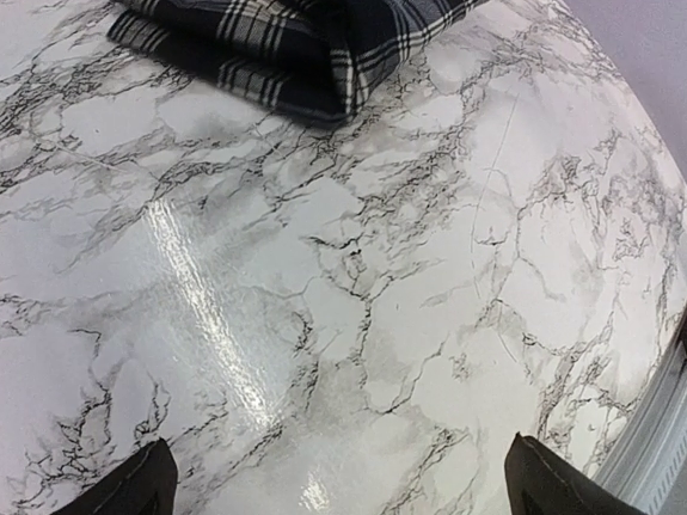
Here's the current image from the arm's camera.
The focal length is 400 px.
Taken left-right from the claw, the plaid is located 1 inch left.
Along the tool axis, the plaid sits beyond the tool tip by 7 inches.
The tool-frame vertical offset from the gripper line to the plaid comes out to 5 inches up.
